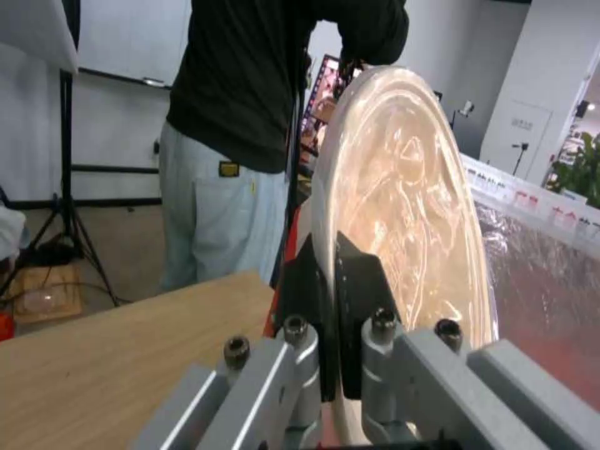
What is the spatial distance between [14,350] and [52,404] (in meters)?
0.090

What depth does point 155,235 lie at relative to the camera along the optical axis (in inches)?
88.32

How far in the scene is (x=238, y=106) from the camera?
72.9 centimetres

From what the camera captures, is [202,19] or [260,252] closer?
[202,19]

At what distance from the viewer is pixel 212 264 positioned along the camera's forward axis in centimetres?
80.6

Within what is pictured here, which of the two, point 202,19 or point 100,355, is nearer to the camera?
point 100,355

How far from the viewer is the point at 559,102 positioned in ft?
13.918

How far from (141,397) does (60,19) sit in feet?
3.921

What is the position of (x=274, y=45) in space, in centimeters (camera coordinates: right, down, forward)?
(-5.9, -32.5, 72.1)

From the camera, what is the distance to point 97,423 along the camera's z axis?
0.328 m

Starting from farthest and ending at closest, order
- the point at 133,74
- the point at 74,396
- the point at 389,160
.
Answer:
1. the point at 133,74
2. the point at 74,396
3. the point at 389,160

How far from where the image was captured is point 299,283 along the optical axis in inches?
4.53

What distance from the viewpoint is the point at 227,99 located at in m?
0.723

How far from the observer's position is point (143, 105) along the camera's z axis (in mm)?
2284

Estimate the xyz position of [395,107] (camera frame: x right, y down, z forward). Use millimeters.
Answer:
(59, -55, 186)

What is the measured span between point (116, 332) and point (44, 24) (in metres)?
1.184

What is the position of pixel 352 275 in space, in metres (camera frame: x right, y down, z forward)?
(0.020, 0.013, 0.115)

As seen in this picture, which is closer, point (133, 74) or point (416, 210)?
point (416, 210)

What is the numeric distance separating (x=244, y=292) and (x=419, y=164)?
1.510ft

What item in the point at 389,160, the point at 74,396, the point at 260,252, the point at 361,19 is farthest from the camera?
the point at 260,252

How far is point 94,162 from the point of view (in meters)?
2.208

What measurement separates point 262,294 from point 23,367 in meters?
0.364

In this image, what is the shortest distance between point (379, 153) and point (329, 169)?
2.63 inches
